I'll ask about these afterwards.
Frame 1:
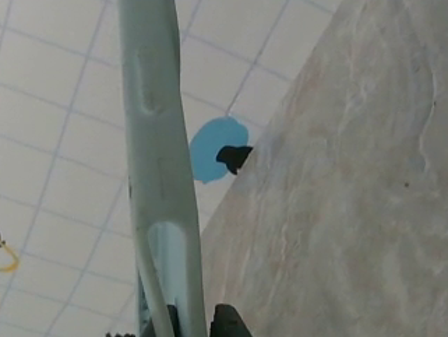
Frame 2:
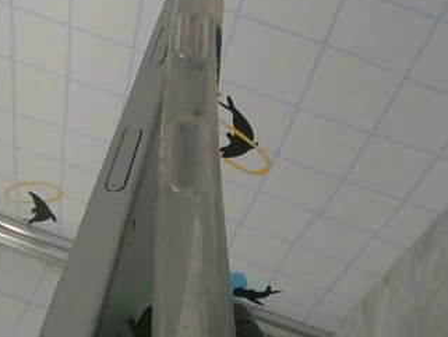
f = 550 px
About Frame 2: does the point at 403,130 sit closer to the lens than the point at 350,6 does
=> Nope
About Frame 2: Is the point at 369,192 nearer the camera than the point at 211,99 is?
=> Nope
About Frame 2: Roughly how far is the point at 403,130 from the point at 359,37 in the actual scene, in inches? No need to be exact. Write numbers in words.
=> Five inches
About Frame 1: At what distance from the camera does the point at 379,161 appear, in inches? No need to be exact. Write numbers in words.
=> Fourteen inches
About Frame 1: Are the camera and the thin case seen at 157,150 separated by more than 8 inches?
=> Nope
